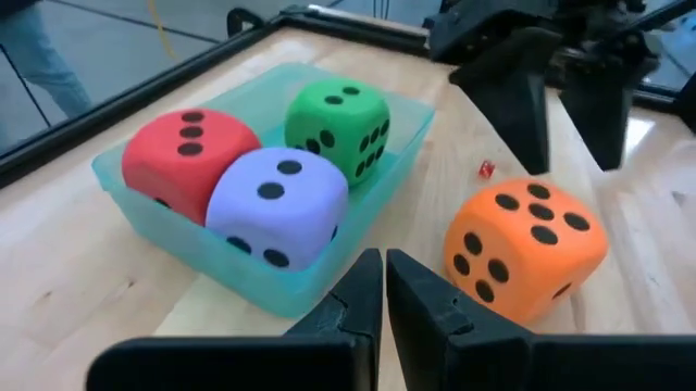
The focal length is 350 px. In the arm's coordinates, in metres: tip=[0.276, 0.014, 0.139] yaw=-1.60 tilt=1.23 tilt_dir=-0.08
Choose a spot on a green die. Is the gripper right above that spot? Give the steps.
Green die: pixel (338, 120)
Where the gripper would land: below the picture
Error right in the picture ≈ -0.013 m
Error up in the picture ≈ 0.203 m
Picture right, in the arm's axes = (cos(yaw), sin(yaw)) = (cos(-1.60), sin(-1.60)) = (-0.029, -1.000)
Picture up, in the arm's axes = (-sin(yaw), cos(yaw)) = (1.000, -0.029)
Move = error right × picture right + error up × picture up = -0.013 × (-0.029, -1.000) + 0.203 × (1.000, -0.029) = (0.203, 0.007) m
New position = tip + move = (0.276, 0.014) + (0.203, 0.007) = (0.479, 0.021) m
Length of the move = √(0.203² + 0.007²) = 0.203 m
Lined up (within 0.02 m)? 0.203 ≥ 0.02, so no
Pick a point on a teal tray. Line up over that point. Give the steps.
Teal tray: pixel (129, 206)
Where the gripper would land: below the picture
Error right in the picture ≈ -0.158 m
Error up in the picture ≈ 0.119 m
Picture right, in the arm's axes = (cos(yaw), sin(yaw)) = (cos(-1.60), sin(-1.60)) = (-0.029, -1.000)
Picture up, in the arm's axes = (-sin(yaw), cos(yaw)) = (1.000, -0.029)
Move = error right × picture right + error up × picture up = -0.158 × (-0.029, -1.000) + 0.119 × (1.000, -0.029) = (0.124, 0.155) m
New position = tip + move = (0.276, 0.014) + (0.124, 0.155) = (0.400, 0.169) m
Length of the move = √(0.124² + 0.155²) = 0.198 m
Lined up before the move (within 0.02 m)? 0.198 ≥ 0.02, so no
